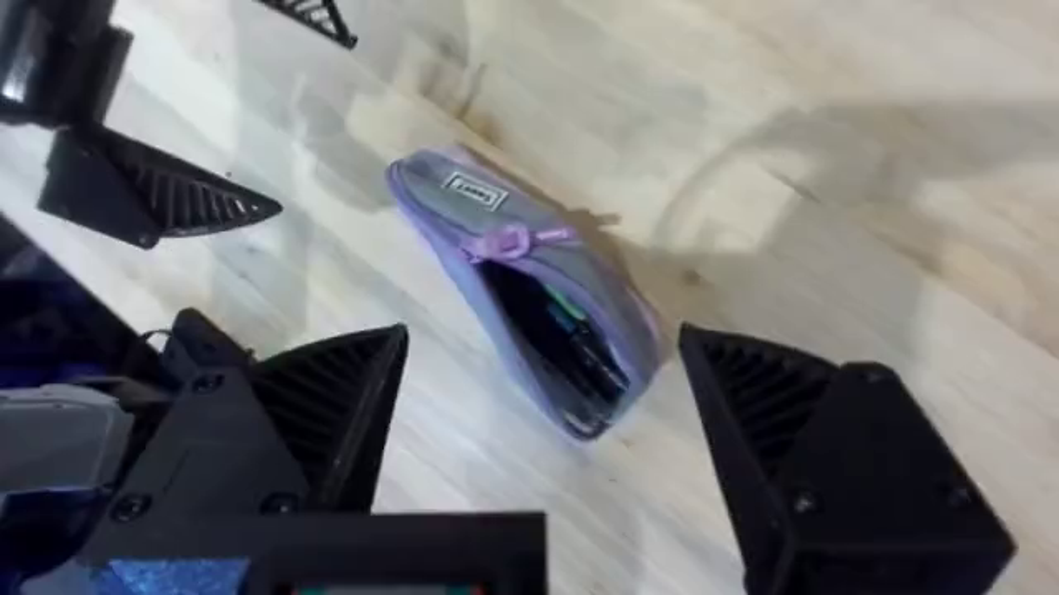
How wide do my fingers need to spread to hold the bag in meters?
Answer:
0.073
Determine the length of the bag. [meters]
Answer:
0.213
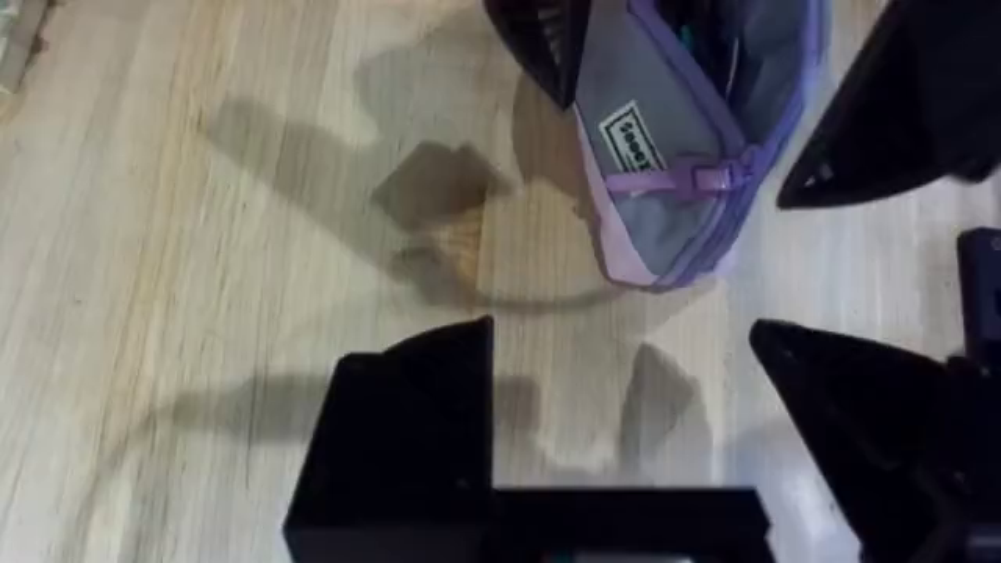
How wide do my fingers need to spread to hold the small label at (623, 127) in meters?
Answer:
0.020
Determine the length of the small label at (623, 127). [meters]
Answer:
0.031
